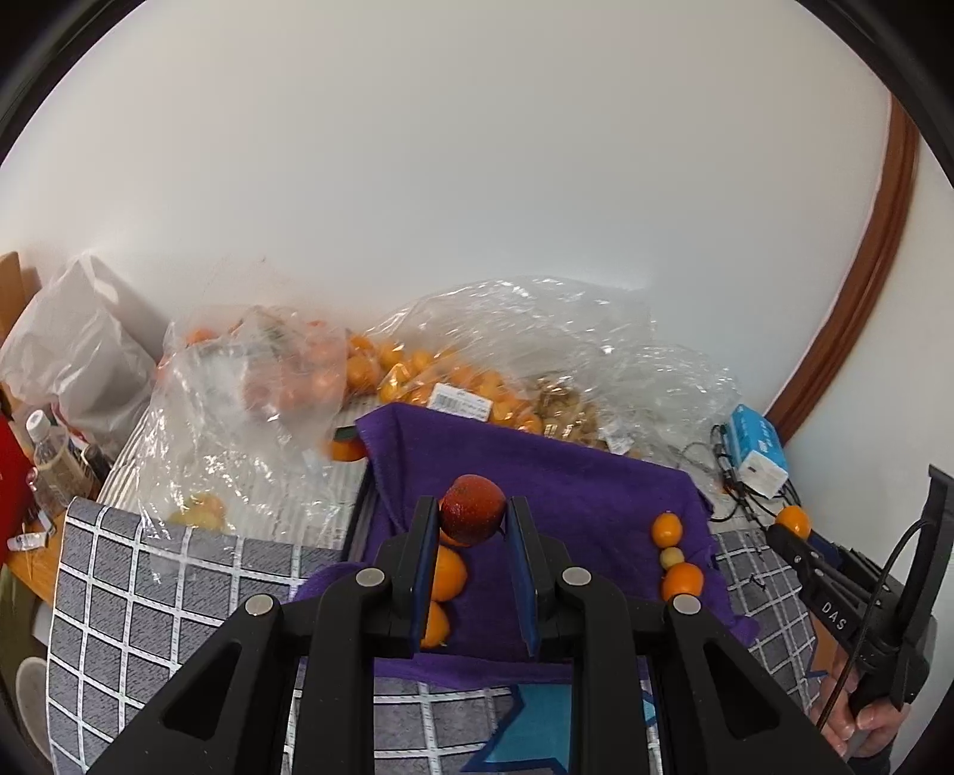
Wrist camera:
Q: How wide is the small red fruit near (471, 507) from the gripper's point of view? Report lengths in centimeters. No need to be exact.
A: Around 2 cm, I'd say.
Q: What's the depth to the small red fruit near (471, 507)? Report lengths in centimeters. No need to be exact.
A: 11 cm or so.
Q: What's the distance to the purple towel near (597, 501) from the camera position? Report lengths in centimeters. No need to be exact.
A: 33 cm.
